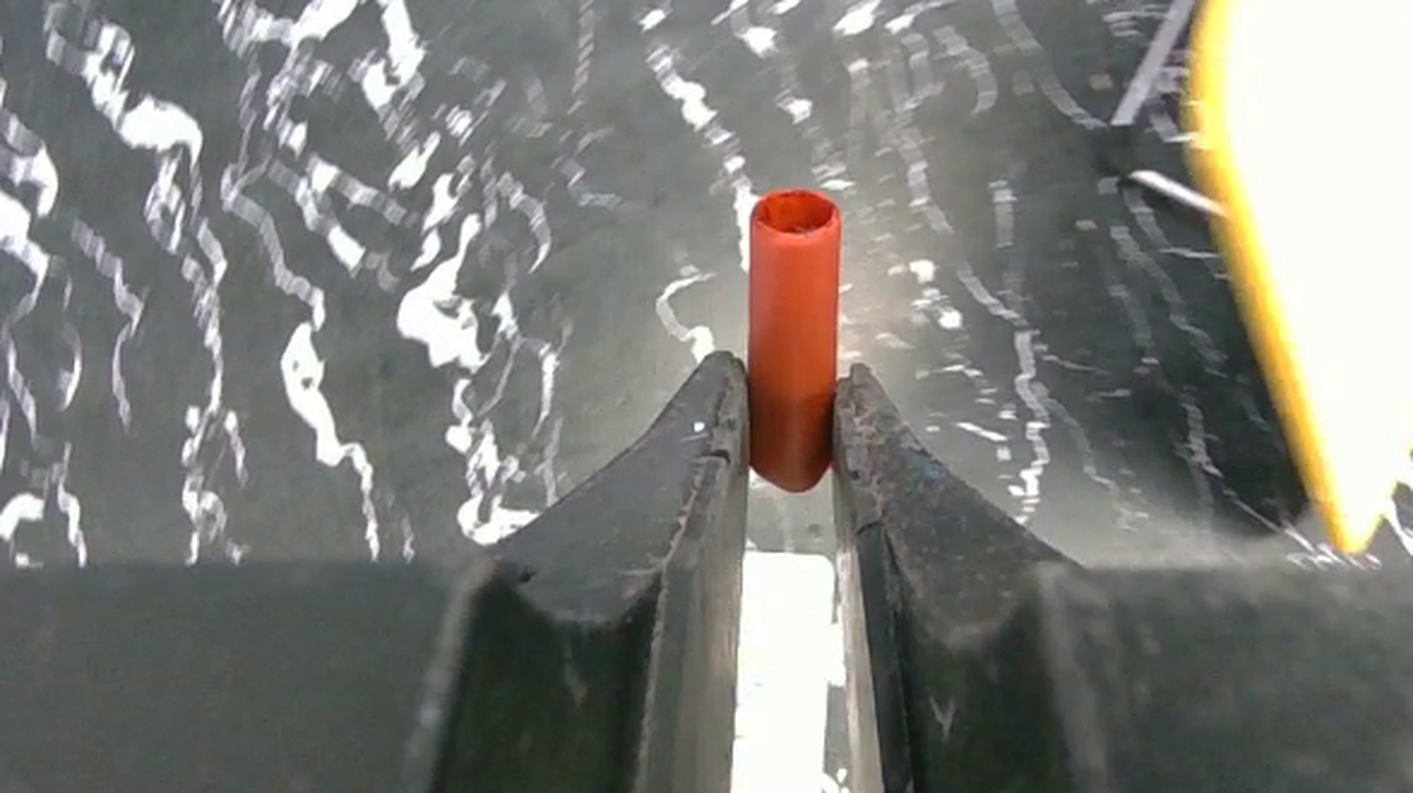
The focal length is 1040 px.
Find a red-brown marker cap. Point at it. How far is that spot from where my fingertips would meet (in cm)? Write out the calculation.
Where the fingertips would meet: at (789, 379), depth ≈ 14.9 cm
Red-brown marker cap: at (791, 279), depth ≈ 12.0 cm
Ahead = object depth - fingertip depth = 12.0 - 14.9 = -2.9 cm
Right of the fingertips ≈ 0.1 cm
Down from the fingertips ≈ -1.5 cm
Straight-line distance = √(ahead² + right² + down²) = √((-2.9)² + 0.1² + (-1.5)²) = 3.3 cm
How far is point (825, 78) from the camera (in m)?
0.426
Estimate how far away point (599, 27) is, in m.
0.425
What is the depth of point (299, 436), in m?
0.378
